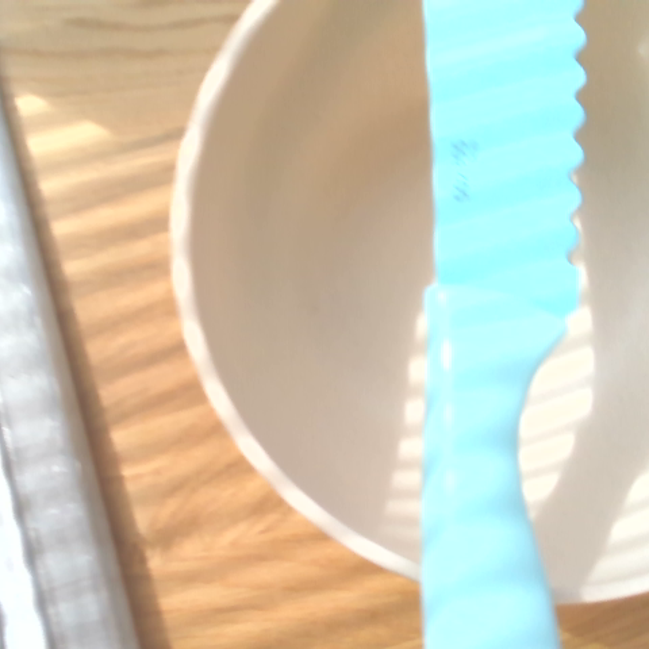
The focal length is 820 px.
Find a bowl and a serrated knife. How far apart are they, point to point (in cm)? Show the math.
Bowl: pixel (308, 271), depth ≈ 26.7 cm
Serrated knife: pixel (498, 340), depth ≈ 18.5 cm
Offset across the image ≈ 4.1 cm
Depth offset = 26.7 - 18.5 = 8.2 cm
Total distance = √(offset across the image² + depth offset²) = √(4.1² + 8.2²) = 9.2 cm
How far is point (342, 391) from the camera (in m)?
0.266
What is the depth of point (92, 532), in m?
0.275
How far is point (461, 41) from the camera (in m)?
0.193
